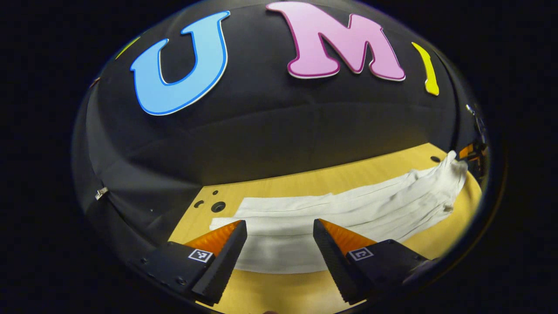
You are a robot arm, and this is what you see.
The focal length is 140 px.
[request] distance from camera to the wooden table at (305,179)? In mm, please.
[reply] 430 mm
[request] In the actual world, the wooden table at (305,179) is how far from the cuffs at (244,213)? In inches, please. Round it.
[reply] 9 in
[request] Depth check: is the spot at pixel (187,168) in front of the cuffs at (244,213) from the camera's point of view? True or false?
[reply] false
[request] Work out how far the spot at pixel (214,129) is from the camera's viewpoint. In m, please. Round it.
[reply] 0.32 m
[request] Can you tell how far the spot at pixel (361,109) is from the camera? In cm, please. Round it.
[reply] 30 cm
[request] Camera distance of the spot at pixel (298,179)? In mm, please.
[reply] 438 mm
